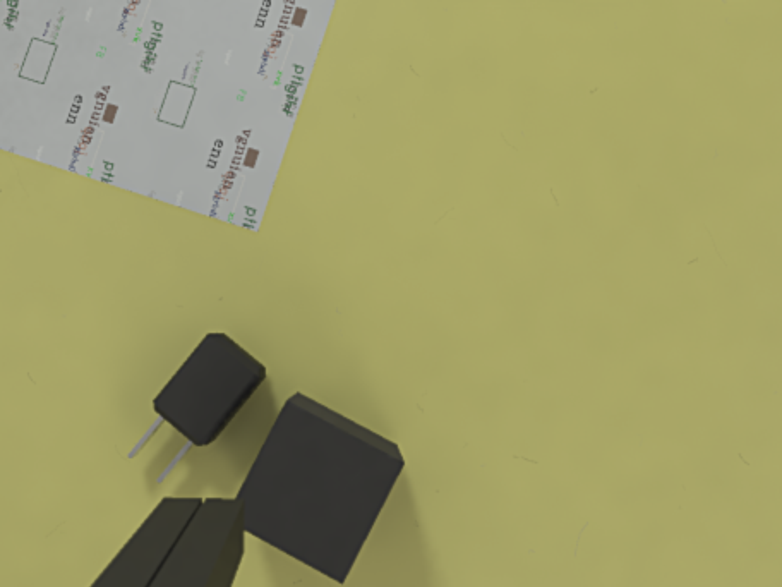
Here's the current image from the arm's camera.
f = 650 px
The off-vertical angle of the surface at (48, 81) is 90 degrees.
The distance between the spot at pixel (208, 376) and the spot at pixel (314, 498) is 0.05 m.
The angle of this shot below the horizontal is 84 degrees.
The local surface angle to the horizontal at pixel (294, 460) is 0 degrees.
